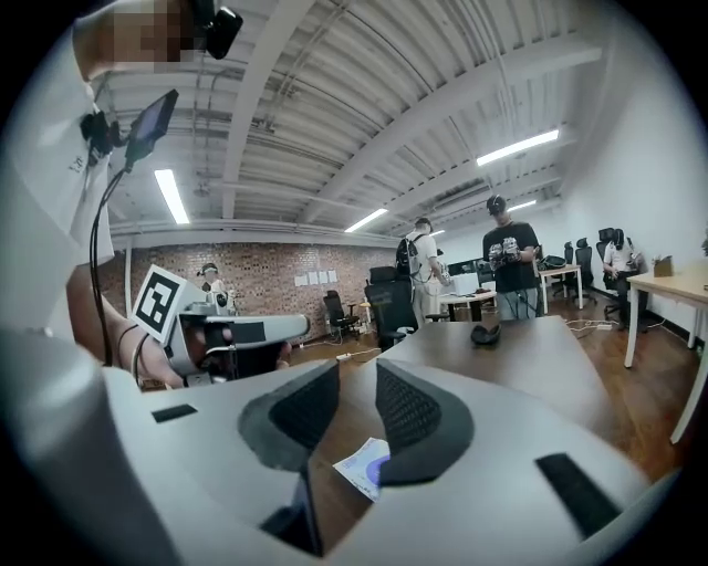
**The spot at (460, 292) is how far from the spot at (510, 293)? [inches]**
33.2 in.

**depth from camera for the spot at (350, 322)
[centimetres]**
353.0 cm.

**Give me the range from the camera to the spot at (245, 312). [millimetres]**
2948 mm.

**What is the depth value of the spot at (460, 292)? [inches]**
73.4 in.

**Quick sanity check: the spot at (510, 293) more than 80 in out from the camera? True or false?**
False.

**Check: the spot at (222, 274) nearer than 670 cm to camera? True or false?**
True.

